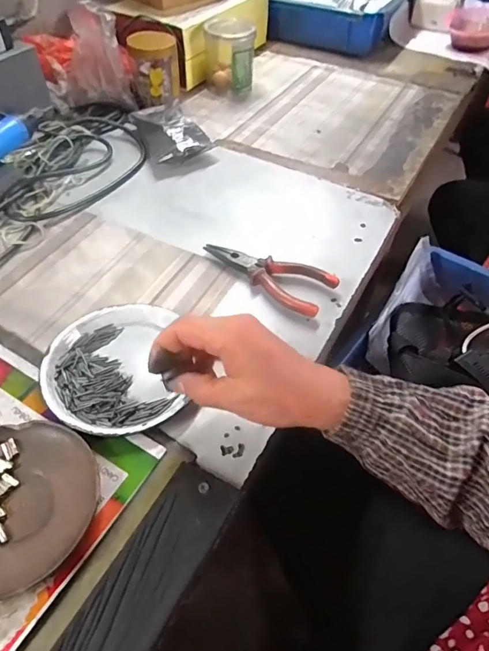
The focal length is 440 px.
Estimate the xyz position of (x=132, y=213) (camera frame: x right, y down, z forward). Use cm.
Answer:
(-13.6, -13.6, 54.0)

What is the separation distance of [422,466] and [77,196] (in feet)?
1.623

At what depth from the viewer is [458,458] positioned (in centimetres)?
29.3

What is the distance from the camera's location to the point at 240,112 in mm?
732

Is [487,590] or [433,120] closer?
[487,590]

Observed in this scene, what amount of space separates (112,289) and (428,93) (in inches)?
27.28

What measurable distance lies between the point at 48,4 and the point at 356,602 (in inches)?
37.06

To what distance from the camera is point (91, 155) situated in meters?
0.617

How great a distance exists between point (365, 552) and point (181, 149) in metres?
0.547

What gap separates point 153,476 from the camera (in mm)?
327

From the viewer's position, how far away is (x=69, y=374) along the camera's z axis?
0.377m

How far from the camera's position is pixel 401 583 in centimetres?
47.2

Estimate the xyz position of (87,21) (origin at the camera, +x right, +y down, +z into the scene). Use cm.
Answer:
(-22.3, -43.3, 63.2)

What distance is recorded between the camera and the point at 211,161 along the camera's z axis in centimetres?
61.8

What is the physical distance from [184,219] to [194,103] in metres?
0.316

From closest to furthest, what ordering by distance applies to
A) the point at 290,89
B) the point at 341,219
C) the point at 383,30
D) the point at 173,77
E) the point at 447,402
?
the point at 447,402
the point at 341,219
the point at 173,77
the point at 290,89
the point at 383,30

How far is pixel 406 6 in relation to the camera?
99.7 centimetres

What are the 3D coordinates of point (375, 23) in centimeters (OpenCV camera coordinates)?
(25.6, -58.8, 86.6)

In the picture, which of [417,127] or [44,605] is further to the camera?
[417,127]

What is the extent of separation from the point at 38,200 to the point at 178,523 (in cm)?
43.2

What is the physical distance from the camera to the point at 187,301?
1.458ft

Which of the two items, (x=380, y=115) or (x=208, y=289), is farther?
(x=380, y=115)

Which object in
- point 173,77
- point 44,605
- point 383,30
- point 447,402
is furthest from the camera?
point 383,30
